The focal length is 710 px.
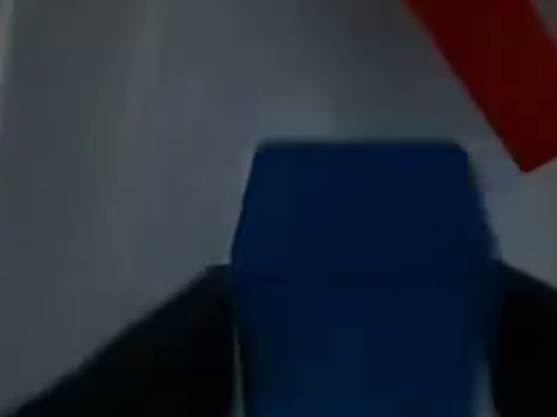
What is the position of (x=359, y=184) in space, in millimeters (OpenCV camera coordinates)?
(11, -3, 99)

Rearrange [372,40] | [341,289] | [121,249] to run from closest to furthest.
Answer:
1. [341,289]
2. [372,40]
3. [121,249]

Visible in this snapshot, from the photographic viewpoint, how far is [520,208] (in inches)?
6.31

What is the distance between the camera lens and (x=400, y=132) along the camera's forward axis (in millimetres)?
158

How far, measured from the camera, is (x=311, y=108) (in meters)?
0.16

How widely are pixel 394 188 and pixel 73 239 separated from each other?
114 mm

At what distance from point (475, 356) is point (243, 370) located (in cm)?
3.0

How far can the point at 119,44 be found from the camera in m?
0.16

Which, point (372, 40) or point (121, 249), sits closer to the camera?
point (372, 40)

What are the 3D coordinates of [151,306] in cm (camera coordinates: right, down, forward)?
(-3.4, 2.7, 19.6)

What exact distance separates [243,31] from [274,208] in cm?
7.0

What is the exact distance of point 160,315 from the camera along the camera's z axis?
3.27 inches

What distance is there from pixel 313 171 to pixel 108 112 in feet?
0.27

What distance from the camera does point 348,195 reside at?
9.7cm

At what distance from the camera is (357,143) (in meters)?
0.11

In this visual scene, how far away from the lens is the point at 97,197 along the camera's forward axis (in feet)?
0.59

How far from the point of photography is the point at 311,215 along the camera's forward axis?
0.09m

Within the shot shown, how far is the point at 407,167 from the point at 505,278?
21 mm

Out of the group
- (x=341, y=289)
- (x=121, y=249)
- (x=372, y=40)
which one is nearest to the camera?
(x=341, y=289)

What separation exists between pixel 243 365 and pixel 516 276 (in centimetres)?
3.8

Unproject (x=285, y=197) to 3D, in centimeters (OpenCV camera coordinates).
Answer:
(0.1, -0.2, 9.7)

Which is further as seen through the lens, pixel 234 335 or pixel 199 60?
pixel 199 60
